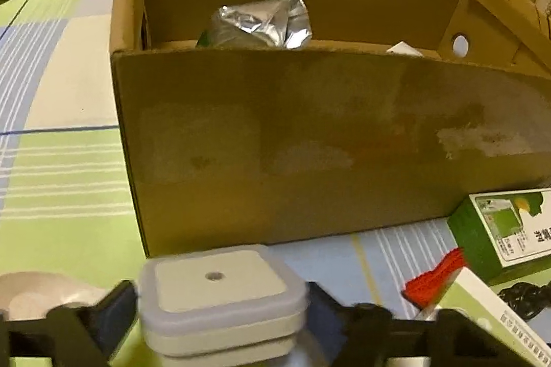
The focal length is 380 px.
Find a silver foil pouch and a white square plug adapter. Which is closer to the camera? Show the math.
Silver foil pouch: pixel (263, 23), depth ≈ 24.0 cm
White square plug adapter: pixel (220, 305), depth ≈ 12.0 cm
Depths: 12.0 < 24.0
Closer to the camera: white square plug adapter
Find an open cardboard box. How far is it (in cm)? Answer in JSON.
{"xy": [329, 137], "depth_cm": 14.0}
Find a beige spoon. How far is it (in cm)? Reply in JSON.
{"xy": [33, 294], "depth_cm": 17.1}
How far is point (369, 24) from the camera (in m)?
0.333
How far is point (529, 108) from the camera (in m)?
0.143
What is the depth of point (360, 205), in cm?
18.9
